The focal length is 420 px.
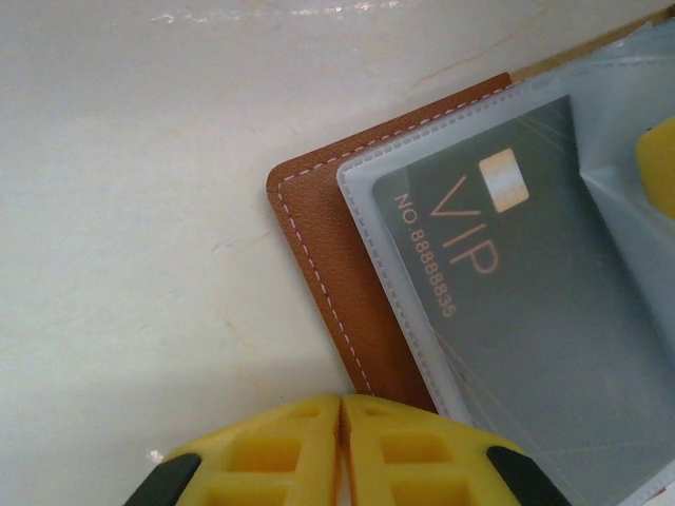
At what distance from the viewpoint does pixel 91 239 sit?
0.253 feet

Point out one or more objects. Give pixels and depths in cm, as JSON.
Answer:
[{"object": "grey VIP plastic card", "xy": [506, 286], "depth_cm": 8.4}]

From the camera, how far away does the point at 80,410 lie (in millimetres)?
79

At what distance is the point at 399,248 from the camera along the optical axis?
3.12 inches

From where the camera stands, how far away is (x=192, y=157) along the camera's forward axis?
0.257 feet

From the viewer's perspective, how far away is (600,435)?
88 millimetres

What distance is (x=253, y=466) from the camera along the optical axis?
0.067 meters

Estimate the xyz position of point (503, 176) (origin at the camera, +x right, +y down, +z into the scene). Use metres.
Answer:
(0.033, -0.015, 0.083)

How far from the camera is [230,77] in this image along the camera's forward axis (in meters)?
0.078

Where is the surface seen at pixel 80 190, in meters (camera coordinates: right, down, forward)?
(-0.048, -0.012, 0.076)

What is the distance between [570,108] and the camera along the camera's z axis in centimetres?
8.4

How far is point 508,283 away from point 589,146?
3.2cm

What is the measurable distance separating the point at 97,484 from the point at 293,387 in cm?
4.2

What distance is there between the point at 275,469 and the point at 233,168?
0.178 feet

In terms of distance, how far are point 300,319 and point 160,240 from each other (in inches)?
1.21
